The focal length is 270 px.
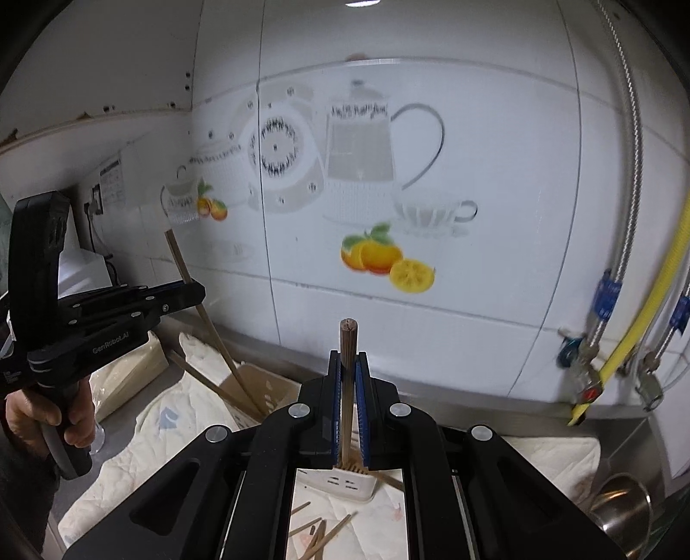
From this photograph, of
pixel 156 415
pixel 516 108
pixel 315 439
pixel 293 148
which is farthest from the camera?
pixel 156 415

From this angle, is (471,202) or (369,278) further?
(369,278)

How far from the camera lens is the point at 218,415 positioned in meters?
0.37

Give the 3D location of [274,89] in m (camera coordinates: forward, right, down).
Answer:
(0.215, -0.075, -0.218)

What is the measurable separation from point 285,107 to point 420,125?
0.458ft

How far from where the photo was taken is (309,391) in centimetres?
9.2

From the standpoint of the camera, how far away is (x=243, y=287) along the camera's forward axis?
1.181 feet

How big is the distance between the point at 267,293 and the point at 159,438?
0.32m

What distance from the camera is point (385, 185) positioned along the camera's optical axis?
23.0cm

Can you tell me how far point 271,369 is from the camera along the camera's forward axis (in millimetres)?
369

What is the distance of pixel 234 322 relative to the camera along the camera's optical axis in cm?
40.6

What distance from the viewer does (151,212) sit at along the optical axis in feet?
1.24

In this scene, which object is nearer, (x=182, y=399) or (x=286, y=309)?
(x=286, y=309)

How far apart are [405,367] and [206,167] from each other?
0.37 meters

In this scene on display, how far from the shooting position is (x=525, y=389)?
0.866 feet

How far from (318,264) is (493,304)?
0.637 feet

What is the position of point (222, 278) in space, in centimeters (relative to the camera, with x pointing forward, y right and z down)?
(37.1, -18.4, -2.1)

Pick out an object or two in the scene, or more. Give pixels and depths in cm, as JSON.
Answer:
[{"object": "white slotted plastic utensil holder", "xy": [340, 484], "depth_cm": 24.4}]
